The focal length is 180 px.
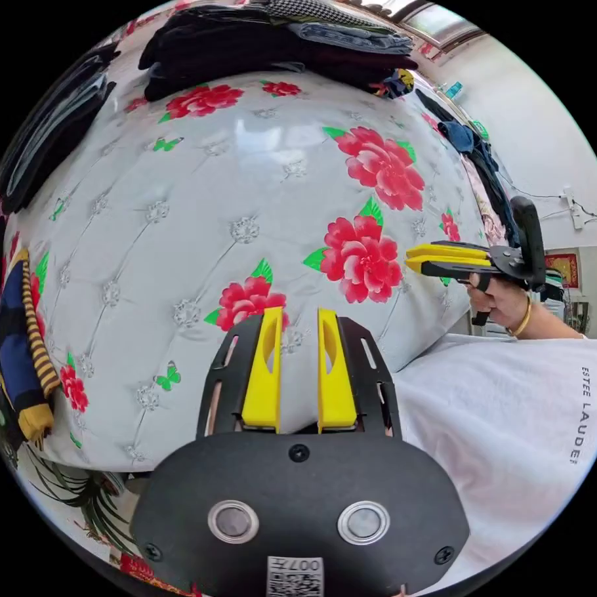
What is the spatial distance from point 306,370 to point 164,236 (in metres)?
0.26

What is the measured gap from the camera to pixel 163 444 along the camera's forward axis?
0.19 metres

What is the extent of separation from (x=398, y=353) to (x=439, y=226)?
27.2 cm

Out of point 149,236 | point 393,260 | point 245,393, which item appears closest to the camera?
point 245,393

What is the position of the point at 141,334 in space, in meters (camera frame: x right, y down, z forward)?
(-0.209, 0.044, 0.191)

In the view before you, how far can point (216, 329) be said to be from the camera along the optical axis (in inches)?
8.43

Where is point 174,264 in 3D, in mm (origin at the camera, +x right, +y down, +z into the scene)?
(-156, -44, 202)

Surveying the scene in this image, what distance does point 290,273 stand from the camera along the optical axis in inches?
9.20

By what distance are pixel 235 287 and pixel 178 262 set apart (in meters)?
0.08

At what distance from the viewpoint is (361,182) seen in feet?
0.84

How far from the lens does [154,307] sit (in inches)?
7.72

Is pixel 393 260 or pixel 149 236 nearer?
pixel 149 236

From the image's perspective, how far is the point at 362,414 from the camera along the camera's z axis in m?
0.06

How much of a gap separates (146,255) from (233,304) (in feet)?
0.46

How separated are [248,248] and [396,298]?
9.05 inches

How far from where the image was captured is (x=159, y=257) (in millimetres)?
197

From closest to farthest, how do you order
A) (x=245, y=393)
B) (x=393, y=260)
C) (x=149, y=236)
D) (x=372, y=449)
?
(x=372, y=449) < (x=245, y=393) < (x=149, y=236) < (x=393, y=260)

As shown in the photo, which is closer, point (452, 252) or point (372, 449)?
point (372, 449)

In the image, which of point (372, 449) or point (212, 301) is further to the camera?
point (212, 301)

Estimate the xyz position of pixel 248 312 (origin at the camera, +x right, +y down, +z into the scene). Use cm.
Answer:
(-6.1, 1.7, 22.3)

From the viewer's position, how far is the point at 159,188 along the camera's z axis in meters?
0.19

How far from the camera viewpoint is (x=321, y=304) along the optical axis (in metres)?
0.24

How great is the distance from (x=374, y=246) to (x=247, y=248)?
0.18 metres
